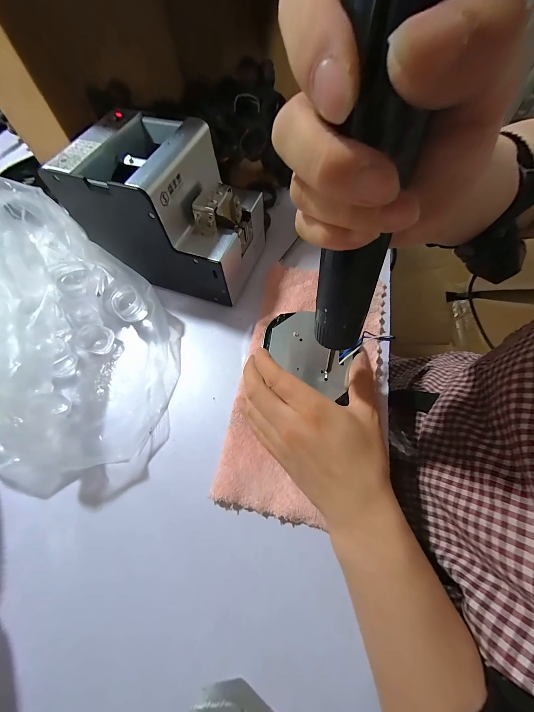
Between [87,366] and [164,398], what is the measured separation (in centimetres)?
11.2

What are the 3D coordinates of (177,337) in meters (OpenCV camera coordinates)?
(-0.114, -0.024, 0.334)

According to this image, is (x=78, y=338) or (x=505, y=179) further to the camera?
(x=78, y=338)

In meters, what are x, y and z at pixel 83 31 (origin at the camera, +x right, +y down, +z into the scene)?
(-0.293, -0.519, 0.421)

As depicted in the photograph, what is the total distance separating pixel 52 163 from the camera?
0.820 feet

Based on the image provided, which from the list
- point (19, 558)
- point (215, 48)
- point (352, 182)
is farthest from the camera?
point (215, 48)

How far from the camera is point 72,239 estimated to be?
0.303 metres

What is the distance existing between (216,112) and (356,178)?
0.511 meters

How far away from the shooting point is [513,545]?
168mm

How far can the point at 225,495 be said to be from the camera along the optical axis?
0.237 m

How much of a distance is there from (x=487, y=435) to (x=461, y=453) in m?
0.026

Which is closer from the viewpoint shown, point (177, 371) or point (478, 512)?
point (478, 512)

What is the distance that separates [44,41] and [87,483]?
2.190ft

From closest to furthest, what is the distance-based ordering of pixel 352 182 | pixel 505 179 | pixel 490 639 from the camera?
pixel 352 182 → pixel 490 639 → pixel 505 179

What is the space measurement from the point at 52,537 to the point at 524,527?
43.4cm

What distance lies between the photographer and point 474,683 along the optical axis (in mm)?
151

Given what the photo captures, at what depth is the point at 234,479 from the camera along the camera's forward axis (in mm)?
244

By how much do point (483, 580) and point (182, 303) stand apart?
388mm

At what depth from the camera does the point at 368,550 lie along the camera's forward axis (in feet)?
0.588

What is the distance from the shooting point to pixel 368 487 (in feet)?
0.608

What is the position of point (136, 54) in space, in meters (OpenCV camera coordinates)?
(-0.224, -0.518, 0.452)

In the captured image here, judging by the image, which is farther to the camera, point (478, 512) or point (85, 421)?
point (85, 421)

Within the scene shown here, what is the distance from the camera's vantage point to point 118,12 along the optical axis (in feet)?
1.333
